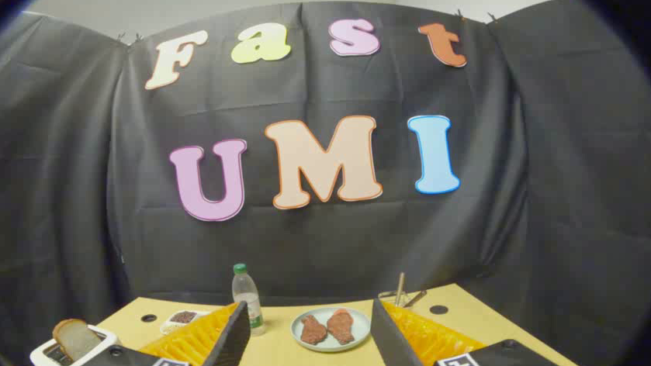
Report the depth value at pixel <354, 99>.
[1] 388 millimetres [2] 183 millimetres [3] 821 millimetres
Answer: 3
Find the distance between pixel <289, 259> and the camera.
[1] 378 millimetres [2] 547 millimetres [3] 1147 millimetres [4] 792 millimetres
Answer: 4
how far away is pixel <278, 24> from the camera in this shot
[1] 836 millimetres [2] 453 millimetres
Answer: 1
